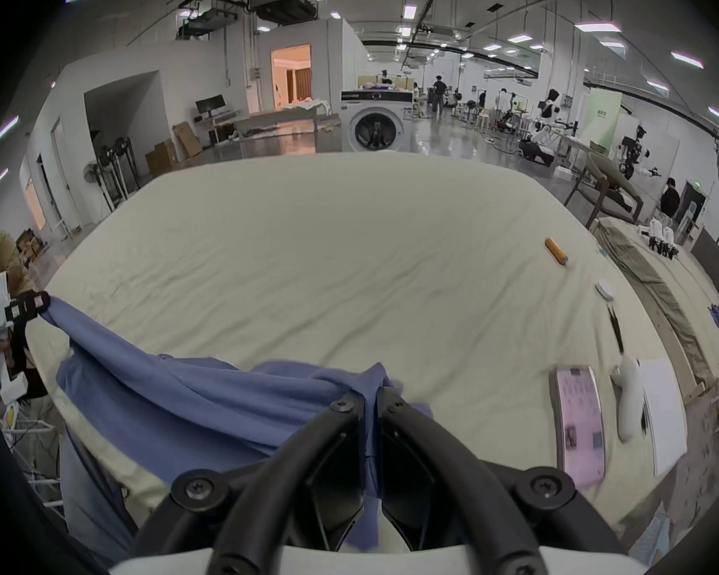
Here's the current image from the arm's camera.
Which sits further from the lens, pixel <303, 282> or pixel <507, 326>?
pixel <303, 282>

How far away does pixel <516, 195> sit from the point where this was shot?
23.9 inches

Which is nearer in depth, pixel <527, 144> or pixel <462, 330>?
pixel <462, 330>

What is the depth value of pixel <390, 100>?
58.3 inches

